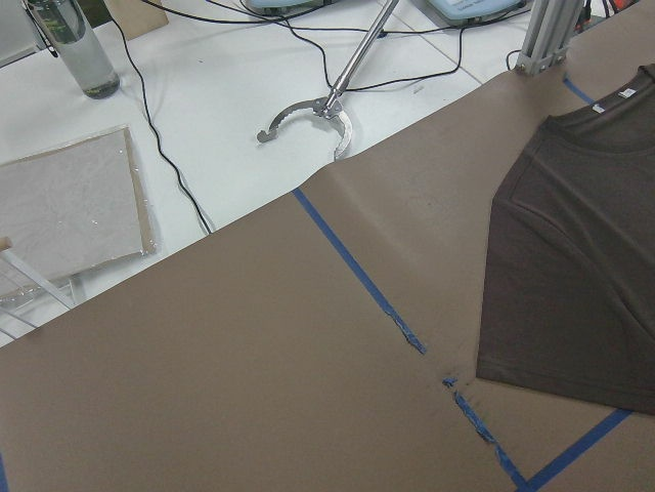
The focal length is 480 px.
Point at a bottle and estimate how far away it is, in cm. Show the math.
Location: (62, 21)
Opposite edges: (59, 54), (92, 31)
Span in pixels = sqrt((92 - 59)^2 + (54 - 31)^2) = 40 px
Real span ≈ 6.6 cm
Depth = focal length * real span / span in pixels = 480 * 6.6 / 40 = 79.2 cm
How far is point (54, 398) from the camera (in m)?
0.484
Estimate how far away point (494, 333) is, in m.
0.482
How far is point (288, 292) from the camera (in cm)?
52.4
